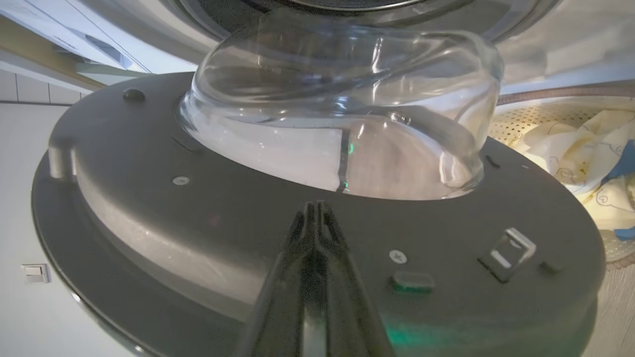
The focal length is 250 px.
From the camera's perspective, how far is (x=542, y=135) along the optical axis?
1.175 feet

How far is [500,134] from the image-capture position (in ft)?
1.398

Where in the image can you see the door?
(198, 223)

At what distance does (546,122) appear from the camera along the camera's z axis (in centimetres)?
34.9
